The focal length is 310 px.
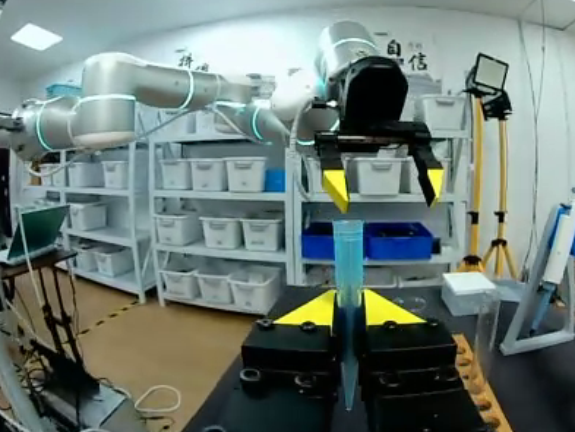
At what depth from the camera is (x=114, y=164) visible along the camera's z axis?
93.97 inches

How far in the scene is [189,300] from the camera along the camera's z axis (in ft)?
7.685

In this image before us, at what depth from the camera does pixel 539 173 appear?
201.2cm

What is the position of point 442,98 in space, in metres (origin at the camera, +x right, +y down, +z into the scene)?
(0.977, -0.749, 1.694)

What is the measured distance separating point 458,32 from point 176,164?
2645mm

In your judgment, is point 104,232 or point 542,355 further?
point 104,232

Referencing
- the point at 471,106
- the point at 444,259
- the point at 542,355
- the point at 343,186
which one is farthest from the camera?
the point at 444,259

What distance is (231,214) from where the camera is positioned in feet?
8.771

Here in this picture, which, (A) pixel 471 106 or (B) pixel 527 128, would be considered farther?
(B) pixel 527 128

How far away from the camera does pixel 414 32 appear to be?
7.050 feet

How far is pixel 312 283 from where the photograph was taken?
222.9 centimetres

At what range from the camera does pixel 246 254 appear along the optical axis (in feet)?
7.195

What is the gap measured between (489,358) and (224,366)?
5.553 feet

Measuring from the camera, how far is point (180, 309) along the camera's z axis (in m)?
2.391

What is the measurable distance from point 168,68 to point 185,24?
274.4 centimetres

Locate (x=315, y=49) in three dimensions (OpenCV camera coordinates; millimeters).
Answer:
(193, -1432, 2387)

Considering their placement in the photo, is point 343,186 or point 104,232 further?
point 104,232

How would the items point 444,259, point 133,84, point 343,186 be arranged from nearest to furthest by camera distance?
point 343,186 < point 133,84 < point 444,259

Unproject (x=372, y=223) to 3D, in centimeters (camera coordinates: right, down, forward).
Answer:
(68.2, 6.3, 243.5)

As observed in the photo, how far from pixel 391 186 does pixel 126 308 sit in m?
2.333

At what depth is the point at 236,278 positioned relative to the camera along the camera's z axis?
2.231 metres

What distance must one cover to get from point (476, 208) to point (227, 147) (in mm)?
2004

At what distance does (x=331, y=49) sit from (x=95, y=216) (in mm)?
3200
